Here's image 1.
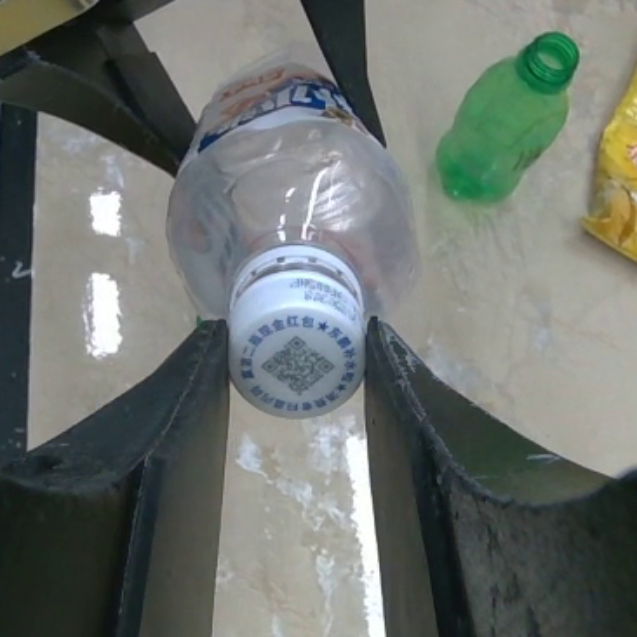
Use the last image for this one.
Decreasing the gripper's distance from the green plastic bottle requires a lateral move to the right.
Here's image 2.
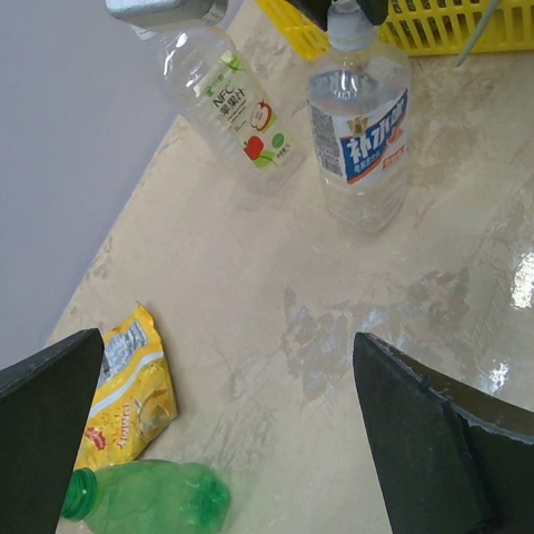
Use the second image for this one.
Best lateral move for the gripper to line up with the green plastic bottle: left.
